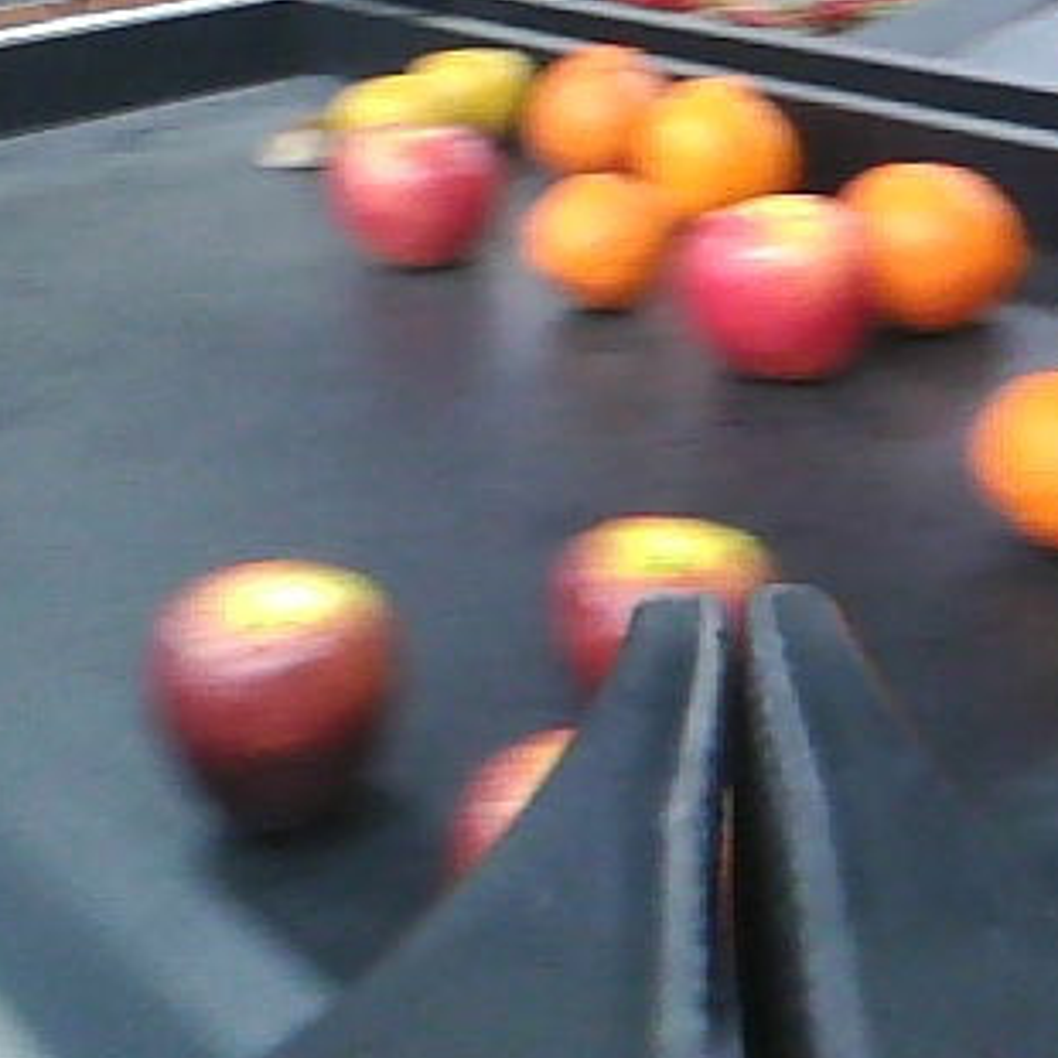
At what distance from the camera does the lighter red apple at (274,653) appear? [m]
0.510 m
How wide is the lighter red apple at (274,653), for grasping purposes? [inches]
2.8 in
